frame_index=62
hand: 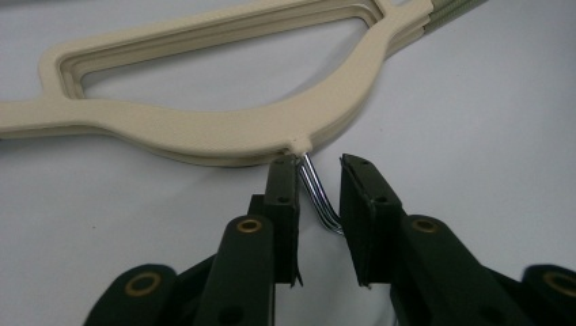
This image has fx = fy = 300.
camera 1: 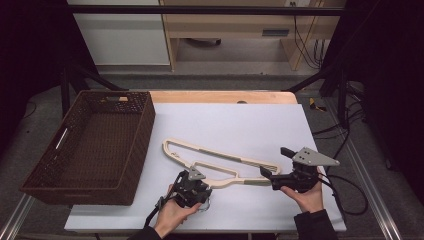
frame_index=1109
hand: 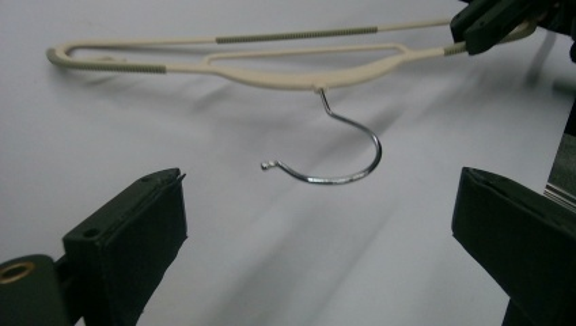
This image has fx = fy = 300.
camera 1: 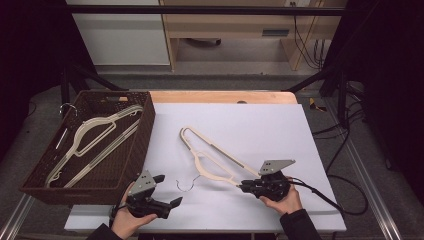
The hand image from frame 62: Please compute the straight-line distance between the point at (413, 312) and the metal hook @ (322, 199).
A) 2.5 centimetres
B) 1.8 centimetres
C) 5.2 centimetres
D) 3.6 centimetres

C) 5.2 centimetres

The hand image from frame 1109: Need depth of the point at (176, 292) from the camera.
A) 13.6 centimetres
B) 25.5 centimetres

A) 13.6 centimetres

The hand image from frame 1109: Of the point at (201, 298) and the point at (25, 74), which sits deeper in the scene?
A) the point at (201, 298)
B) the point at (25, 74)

B) the point at (25, 74)

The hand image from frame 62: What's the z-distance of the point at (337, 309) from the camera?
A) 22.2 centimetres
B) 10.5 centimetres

B) 10.5 centimetres

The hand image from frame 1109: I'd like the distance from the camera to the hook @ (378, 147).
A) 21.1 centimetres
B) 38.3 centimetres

A) 21.1 centimetres

